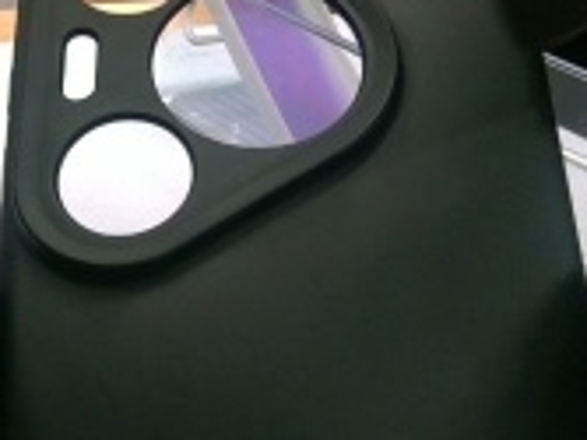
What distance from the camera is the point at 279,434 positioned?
79mm

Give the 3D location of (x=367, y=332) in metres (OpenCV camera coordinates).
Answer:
(0.008, 0.012, 0.085)

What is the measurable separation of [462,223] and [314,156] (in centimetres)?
1.9

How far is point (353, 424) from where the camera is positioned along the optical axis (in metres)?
0.080

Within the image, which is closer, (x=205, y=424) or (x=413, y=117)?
(x=205, y=424)

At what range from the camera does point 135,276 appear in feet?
0.280

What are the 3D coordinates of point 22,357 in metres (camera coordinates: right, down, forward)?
(-0.030, 0.015, 0.080)

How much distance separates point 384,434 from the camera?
80 mm

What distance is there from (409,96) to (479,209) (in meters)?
0.018

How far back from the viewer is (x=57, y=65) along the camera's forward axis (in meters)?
0.097

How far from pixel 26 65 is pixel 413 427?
0.065 m

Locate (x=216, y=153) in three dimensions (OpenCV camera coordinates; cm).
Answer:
(-1.0, -0.8, 9.4)

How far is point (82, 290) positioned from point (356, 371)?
0.104 feet

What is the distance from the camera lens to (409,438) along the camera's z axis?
80mm

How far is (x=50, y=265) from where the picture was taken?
0.085 m

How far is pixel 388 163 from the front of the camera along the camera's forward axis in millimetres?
96

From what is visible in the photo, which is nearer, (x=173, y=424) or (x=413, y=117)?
(x=173, y=424)

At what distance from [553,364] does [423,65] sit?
42mm

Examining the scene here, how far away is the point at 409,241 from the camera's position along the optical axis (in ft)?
0.299

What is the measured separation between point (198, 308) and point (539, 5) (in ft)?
0.163

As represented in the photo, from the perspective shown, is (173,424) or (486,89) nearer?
(173,424)
